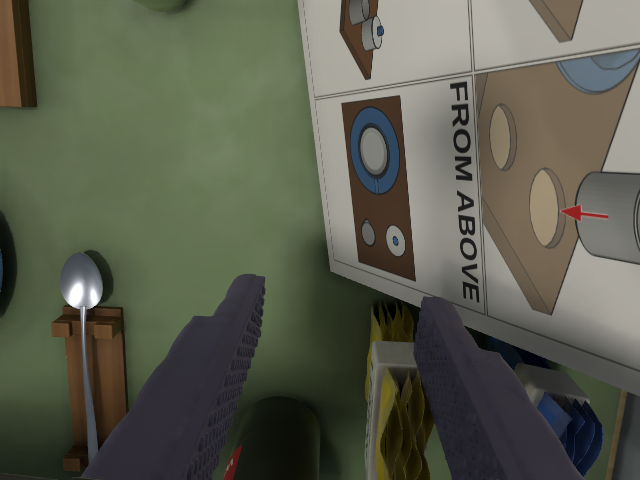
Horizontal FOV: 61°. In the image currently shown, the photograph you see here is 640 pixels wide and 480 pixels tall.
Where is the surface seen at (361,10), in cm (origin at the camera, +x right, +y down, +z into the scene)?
(2.0, -11.1, 26.5)

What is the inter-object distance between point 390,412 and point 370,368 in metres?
0.033

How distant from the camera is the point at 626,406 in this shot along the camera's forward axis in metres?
0.387

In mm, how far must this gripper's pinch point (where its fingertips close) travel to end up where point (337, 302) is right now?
161

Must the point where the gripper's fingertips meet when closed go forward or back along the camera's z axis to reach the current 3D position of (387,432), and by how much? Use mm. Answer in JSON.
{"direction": "forward", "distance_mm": 71}

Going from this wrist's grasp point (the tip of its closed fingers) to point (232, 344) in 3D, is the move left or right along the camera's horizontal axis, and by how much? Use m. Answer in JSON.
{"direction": "left", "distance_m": 0.031}

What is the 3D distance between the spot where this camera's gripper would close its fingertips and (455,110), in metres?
0.096

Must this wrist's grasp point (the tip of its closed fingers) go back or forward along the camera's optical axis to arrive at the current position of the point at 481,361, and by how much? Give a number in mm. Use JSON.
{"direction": "back", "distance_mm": 56}

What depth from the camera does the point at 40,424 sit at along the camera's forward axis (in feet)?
1.294

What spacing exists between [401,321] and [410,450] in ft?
0.296

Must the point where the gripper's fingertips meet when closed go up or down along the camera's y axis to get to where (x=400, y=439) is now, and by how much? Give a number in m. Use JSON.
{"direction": "down", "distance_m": 0.066}

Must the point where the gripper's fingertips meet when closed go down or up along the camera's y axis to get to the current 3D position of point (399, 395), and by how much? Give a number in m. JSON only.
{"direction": "down", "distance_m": 0.048}

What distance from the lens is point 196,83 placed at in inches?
13.20

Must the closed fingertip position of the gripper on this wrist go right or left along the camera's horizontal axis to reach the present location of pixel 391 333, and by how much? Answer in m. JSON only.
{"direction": "right", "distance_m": 0.037}

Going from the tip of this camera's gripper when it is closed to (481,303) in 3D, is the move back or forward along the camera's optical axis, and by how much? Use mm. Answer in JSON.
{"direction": "forward", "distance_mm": 29}

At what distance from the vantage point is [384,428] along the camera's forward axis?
254 millimetres

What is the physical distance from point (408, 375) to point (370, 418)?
0.042 meters

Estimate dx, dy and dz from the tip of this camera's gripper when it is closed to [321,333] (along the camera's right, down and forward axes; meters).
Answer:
(-0.007, 0.035, 0.166)

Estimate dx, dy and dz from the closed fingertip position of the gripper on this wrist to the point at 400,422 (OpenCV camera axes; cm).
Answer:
(3.0, 5.6, 4.7)

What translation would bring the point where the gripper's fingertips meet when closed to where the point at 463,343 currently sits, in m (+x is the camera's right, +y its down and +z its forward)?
(0.035, 0.002, -0.045)
